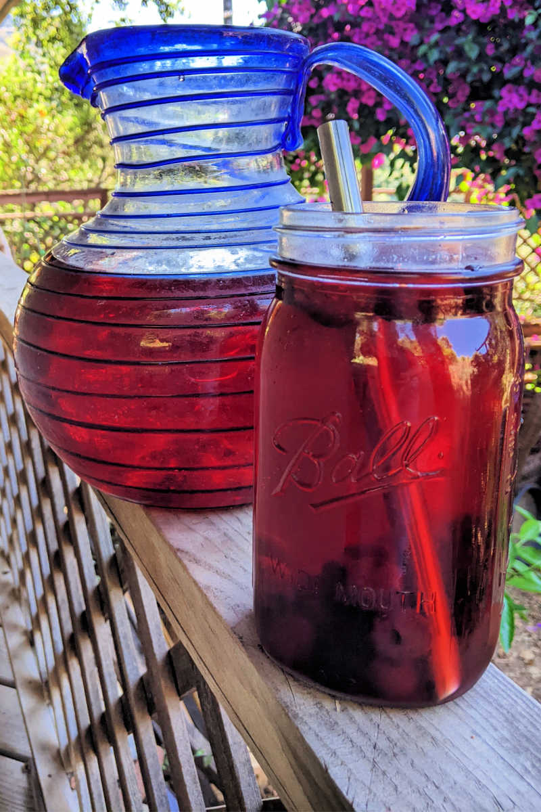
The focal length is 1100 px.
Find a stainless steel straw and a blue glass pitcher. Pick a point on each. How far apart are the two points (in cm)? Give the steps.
Stainless steel straw: pixel (339, 166), depth: about 40.7 cm
Blue glass pitcher: pixel (181, 256), depth: about 49.8 cm
Offset in the image plane: about 6.9 cm
Depth offset = 49.8 - 40.7 = 9.1 cm
Total distance = sqrt(offset in the image plane^2 + depth offset^2) = sqrt(6.9^2 + 9.1^2) = 11.4 cm
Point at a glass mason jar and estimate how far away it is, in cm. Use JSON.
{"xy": [387, 446], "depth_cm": 37.6}
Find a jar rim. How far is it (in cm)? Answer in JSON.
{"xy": [404, 239], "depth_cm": 36.6}
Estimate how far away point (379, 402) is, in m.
0.374
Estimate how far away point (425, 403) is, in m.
0.372
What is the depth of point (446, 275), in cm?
36.8
